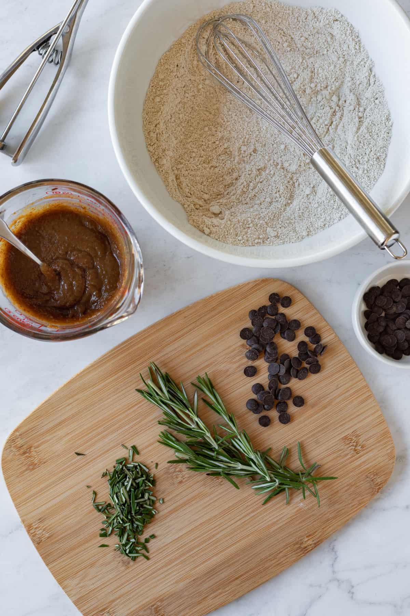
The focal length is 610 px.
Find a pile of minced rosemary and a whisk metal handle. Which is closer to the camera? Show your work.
Pile of minced rosemary: at (128, 505), depth ≈ 54.0 cm
Whisk metal handle: at (357, 201), depth ≈ 43.7 cm
Compare the depths: 43.7 < 54.0
Closer: whisk metal handle
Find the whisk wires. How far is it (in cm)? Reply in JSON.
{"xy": [255, 77], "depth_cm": 51.8}
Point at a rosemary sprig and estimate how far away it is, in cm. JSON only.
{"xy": [217, 446], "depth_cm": 53.7}
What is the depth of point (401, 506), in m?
0.576
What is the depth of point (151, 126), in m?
0.509
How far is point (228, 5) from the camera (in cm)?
51.0
